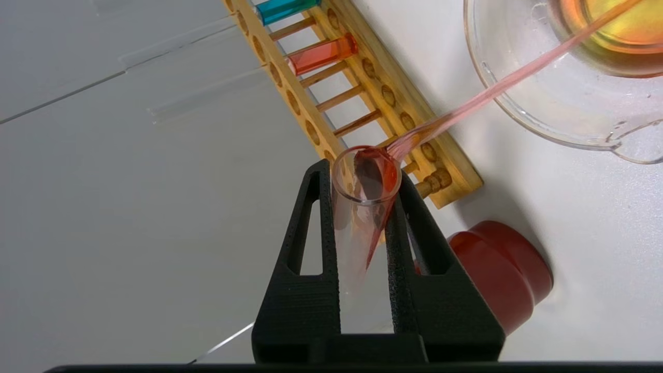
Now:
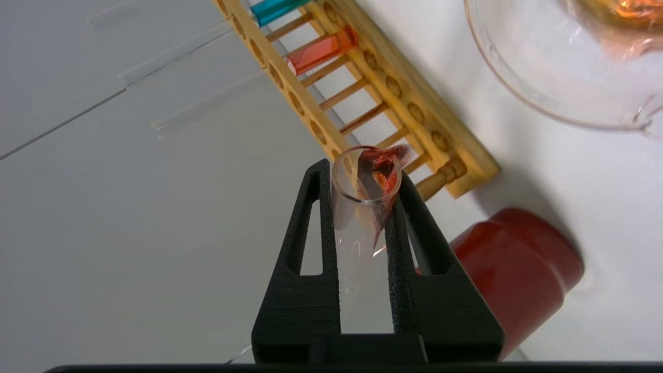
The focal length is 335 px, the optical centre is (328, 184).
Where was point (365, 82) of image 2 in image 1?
[361, 89]
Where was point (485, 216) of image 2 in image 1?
[464, 228]
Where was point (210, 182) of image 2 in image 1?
[198, 174]
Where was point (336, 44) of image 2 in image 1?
[336, 50]
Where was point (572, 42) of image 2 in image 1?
[556, 67]
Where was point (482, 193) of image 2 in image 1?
[464, 205]
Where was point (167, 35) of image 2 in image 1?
[166, 25]
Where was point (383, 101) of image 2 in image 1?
[377, 109]
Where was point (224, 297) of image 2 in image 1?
[202, 290]
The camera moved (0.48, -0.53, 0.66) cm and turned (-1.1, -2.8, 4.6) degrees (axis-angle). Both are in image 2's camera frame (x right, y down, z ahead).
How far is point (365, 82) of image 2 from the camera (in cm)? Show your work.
Same point in image 1: (361, 89)
Lens distortion: small
Without the rotation = (361, 89) rotated by (1.1, 2.8, -4.6) degrees = (370, 78)
Parallax in x = 370 - 365 = 5 px, too small to triangulate
Depth by eye ≈ 30.1 cm
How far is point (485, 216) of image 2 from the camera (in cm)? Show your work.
Same point in image 1: (464, 228)
Lens distortion: small
Without the rotation = (464, 228) rotated by (1.1, 2.8, -4.6) degrees = (486, 210)
Parallax in y = 210 - 216 = -6 px, too small to triangulate
Depth by eye ≈ 29.6 cm
